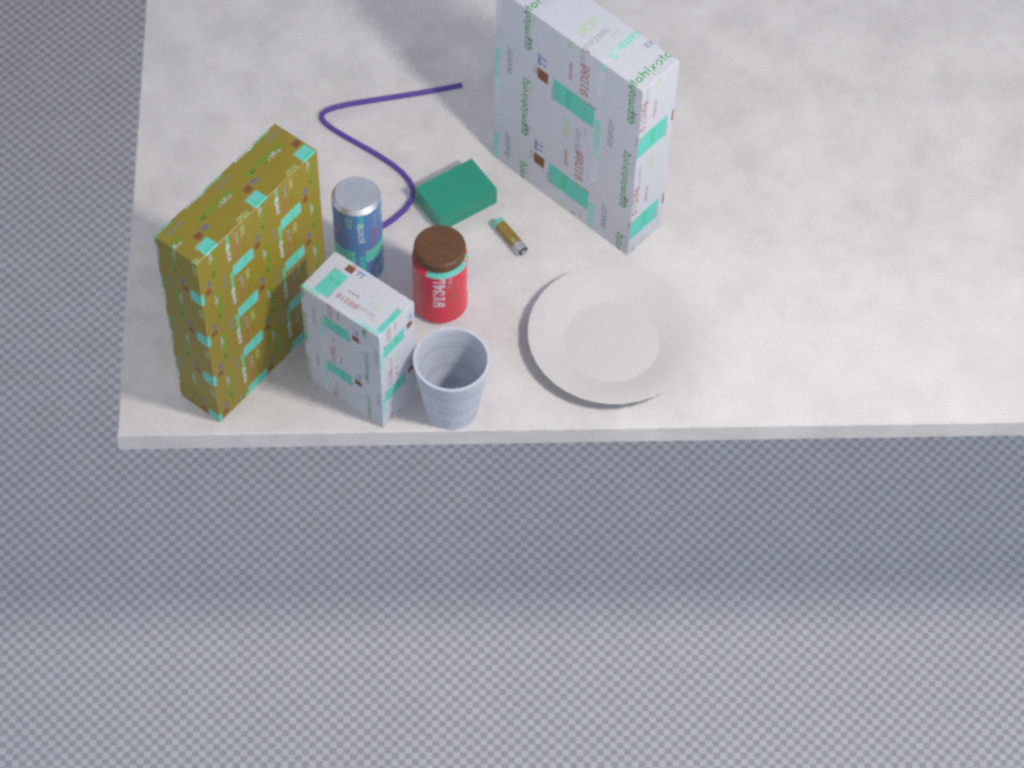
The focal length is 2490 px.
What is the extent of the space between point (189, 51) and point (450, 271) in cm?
50.4

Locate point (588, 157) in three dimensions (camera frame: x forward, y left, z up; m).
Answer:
(2.698, -0.083, 0.246)

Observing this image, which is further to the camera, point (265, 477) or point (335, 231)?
point (265, 477)

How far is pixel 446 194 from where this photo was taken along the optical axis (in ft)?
9.137

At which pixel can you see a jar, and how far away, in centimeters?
(440, 274), 264.4 centimeters

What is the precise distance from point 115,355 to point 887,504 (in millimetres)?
1154

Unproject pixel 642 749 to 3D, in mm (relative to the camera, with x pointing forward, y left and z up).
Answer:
(3357, -176, -493)

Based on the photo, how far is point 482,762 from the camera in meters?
3.342

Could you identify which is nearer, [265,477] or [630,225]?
[630,225]

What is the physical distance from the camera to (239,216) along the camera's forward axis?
95.98 inches

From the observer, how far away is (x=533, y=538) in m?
3.531

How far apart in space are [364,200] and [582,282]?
0.871 feet

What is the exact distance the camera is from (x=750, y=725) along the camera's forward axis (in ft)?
11.085

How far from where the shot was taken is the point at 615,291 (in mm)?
2739

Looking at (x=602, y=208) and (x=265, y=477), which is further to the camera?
(x=265, y=477)

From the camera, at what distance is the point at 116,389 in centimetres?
365.5

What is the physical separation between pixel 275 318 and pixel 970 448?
4.500ft

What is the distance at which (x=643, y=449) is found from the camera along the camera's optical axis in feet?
11.859

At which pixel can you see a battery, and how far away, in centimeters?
(510,236), 277.1 centimeters
